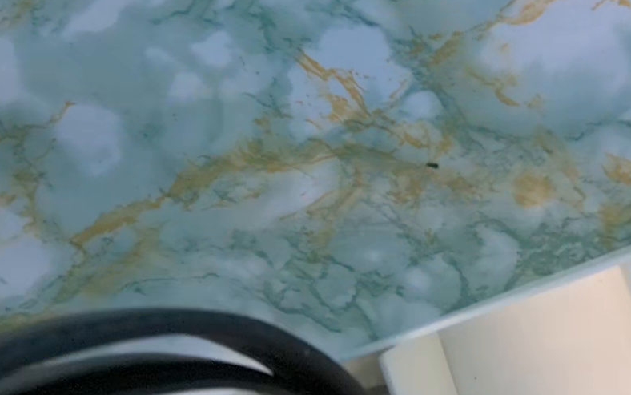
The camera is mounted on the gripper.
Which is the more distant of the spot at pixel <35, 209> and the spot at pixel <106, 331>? The spot at pixel <35, 209>
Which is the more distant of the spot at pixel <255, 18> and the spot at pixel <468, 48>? The spot at pixel <255, 18>
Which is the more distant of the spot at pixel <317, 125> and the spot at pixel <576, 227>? The spot at pixel <317, 125>
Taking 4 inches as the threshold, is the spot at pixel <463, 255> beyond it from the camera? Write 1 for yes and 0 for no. 1
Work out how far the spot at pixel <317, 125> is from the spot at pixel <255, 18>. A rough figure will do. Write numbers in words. Two inches
